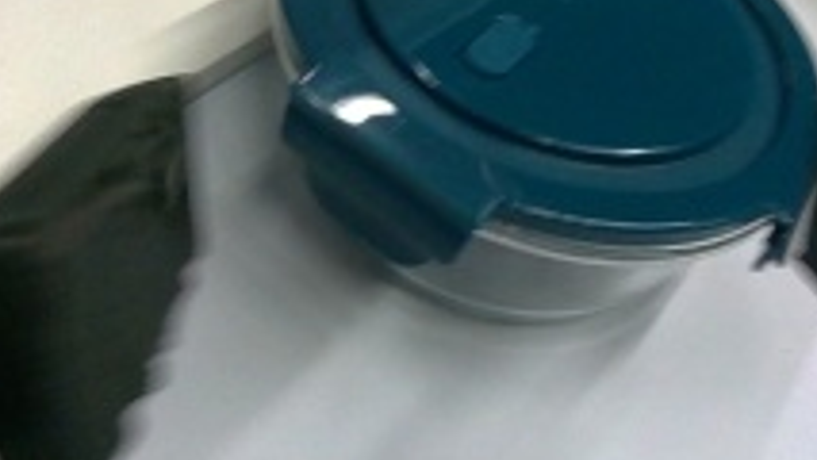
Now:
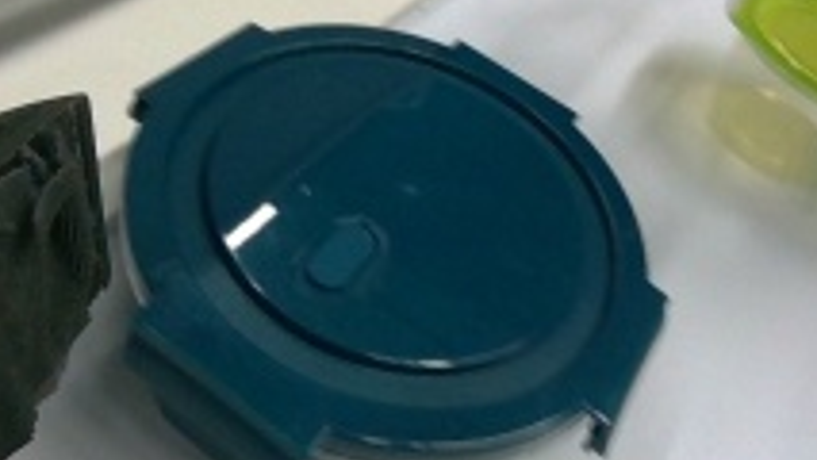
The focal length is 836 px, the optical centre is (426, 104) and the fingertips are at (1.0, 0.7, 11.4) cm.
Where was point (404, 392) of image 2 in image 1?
[571, 174]
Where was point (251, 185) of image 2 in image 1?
out of view
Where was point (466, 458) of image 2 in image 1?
[636, 244]
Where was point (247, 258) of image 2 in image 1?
[401, 41]
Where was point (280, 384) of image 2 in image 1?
[442, 155]
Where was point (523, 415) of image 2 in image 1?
[698, 209]
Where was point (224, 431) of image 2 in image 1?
[384, 204]
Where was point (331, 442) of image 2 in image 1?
[499, 217]
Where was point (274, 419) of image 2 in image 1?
[438, 186]
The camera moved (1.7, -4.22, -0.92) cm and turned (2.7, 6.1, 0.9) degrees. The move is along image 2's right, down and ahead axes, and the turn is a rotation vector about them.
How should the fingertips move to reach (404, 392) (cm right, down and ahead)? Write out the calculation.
Same point in image 1: (571, 174)
Lens distortion: small
With the camera's turn undone = (571, 174) rotated by (-2.7, -6.1, -0.9) degrees = (482, 211)
Disparity in y = 211 − 392 = -181 px
Pixels from centre = 211 − 104 = 107 px
Depth = (focal length × move down − pixels from centre × move ahead) ÷ disparity = (836 × (-4.22) − 107 × (-0.92)) ÷ (-181) = (-3527.92 − (-98.44)) ÷ (-181) = -3429.48 ÷ (-181) = 18.9 cm
Right of the camera = (x − centre x) × depth ÷ focal length = (404 − 426) × 18.9 ÷ 836 = -0.5 cm
Down from the camera = (y − centre y) × depth ÷ focal length = (392 − 104) × 18.9 ÷ 836 = 6.5 cm
Offset = (right, down, depth) − fingertips = (-0.5, 6.5, 18.9) − (1.0, 0.7, 11.4) = (-1.5, 5.8, 7.5) cm
Between the fingers? no
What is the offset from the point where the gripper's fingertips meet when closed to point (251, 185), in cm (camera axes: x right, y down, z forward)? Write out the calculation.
Same point in image 1: out of view, so can't triangulate
Estimated depth ≈ 21.8 cm
Right of the camera = (x − centre x) × depth ÷ focal length = (251 − 426) × 21.8 ÷ 836 = -4.6 cm
Down from the camera = (y − centre y) × depth ÷ focal length = (185 − 104) × 21.8 ÷ 836 = 2.1 cm
Offset = (right, down, depth) − fingertips = (-4.6, 2.1, 21.8) − (1.0, 0.7, 11.4) = (-5.6, 1.4, 10.4) cm
Between the fingers? no
